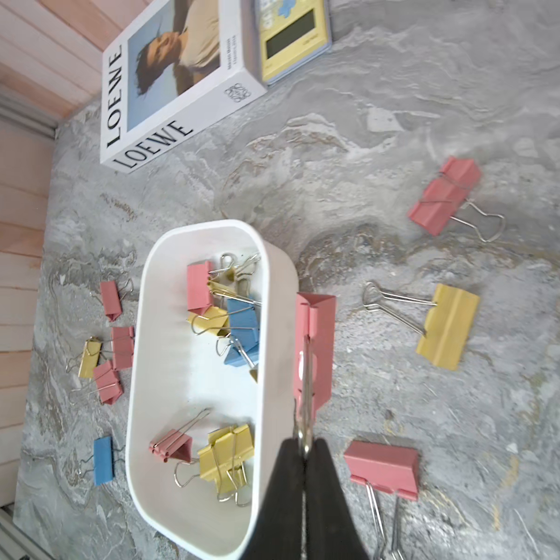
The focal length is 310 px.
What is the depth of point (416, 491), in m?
0.220
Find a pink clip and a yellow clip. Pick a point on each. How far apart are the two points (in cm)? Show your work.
Pink clip: at (381, 465), depth ≈ 22.6 cm
Yellow clip: at (450, 318), depth ≈ 21.0 cm
Gap in the image plane ≈ 11.0 cm
Depth gap = 22.6 - 21.0 = 1.6 cm
Straight-line distance = √(gap in the image plane² + depth gap²) = √(11.0² + 1.6²) = 11.1 cm
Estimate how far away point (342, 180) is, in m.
0.289
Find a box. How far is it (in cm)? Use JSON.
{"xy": [182, 66], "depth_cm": 37.0}
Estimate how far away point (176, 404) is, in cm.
33.5
